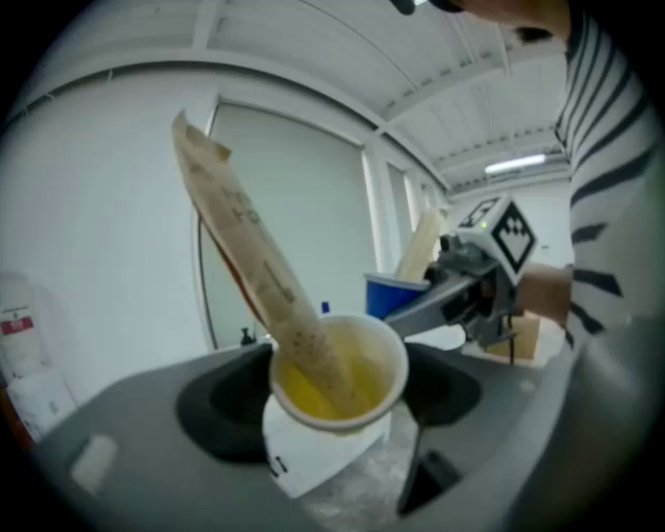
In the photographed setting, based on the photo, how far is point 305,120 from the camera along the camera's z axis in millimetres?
1120

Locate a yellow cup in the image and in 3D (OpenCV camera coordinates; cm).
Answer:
(339, 370), at (0.5, 6.9, 9.4)

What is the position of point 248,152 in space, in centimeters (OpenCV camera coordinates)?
(-58.0, -78.2, 88.0)

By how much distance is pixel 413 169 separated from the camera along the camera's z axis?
6.733 feet

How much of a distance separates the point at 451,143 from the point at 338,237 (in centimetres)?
241.8

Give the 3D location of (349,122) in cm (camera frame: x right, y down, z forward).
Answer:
(16.3, -141.3, 124.5)

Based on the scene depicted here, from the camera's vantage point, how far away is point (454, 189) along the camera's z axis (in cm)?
295.4

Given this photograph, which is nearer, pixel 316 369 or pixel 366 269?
pixel 316 369

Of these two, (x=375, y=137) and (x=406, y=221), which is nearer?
(x=375, y=137)

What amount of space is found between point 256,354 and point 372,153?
1989 mm

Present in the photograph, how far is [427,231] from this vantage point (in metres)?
0.18

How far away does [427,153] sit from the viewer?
2020 millimetres

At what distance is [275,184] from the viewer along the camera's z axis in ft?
3.29

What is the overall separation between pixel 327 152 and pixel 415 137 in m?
1.46

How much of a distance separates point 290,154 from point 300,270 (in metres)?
0.91

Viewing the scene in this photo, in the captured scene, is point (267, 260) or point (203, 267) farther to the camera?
point (203, 267)

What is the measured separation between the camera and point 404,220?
1.98 m

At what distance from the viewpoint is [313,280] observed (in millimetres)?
1146
